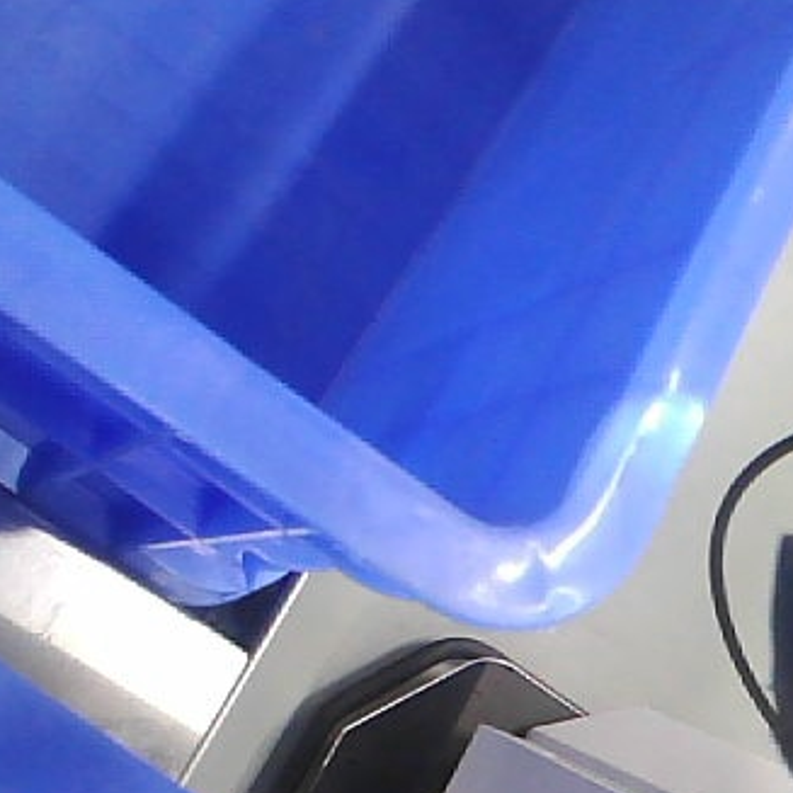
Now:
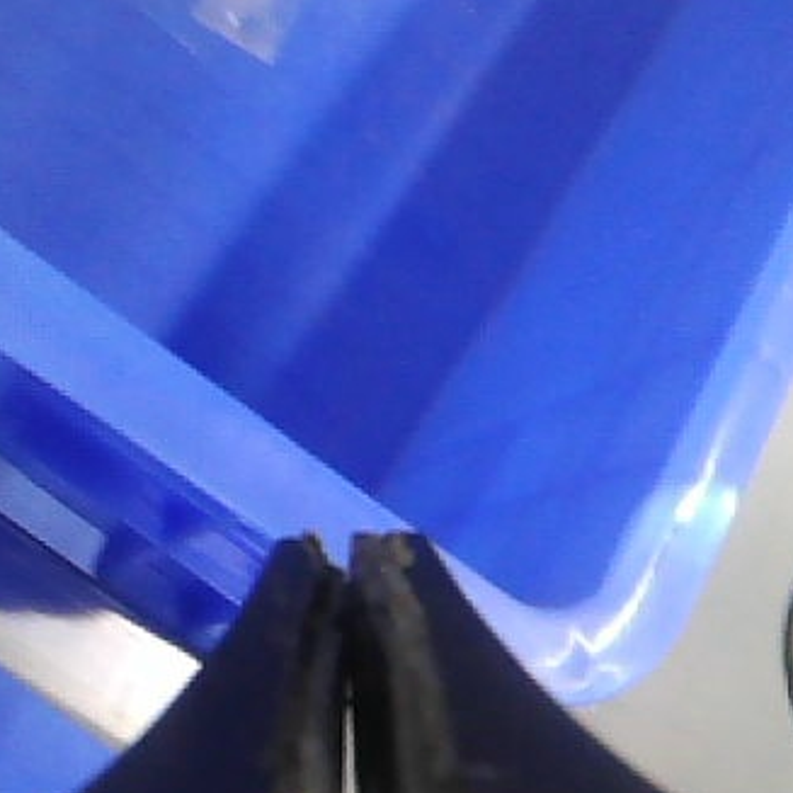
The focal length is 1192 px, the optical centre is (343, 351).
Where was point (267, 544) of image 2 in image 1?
[207, 461]
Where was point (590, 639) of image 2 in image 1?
[551, 555]
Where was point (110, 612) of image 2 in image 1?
[34, 529]
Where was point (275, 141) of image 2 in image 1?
[213, 35]
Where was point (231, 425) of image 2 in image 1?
[168, 331]
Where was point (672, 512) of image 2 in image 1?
[637, 425]
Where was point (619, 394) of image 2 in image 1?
[578, 303]
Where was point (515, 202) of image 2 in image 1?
[465, 106]
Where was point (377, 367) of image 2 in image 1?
[320, 277]
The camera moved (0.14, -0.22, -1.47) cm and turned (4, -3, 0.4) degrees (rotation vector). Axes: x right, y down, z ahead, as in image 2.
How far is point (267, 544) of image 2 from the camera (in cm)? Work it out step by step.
In image 1: (207, 461)
Lens distortion: small
Without the rotation = (207, 461) rotated by (-4, 3, -0.4) degrees = (270, 546)
Parallax in x = 270 - 267 = 3 px, too small to triangulate
Depth ≈ 17.1 cm
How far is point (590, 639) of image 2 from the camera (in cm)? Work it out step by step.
In image 1: (551, 555)
Lens distortion: small
Without the rotation = (551, 555) rotated by (-4, 3, -0.4) degrees = (621, 643)
Parallax in x = 621 - 590 = 31 px
Pixels from centre = 621 - 343 = 278 px
Depth = (focal length · move right - pixels from centre · move ahead) / parallax = (1192 · 0.14 - 278 · (-1.47)) / 31 = (166.88 - (-408.66)) / 31 = 575.54 / 31 = 18.6 cm
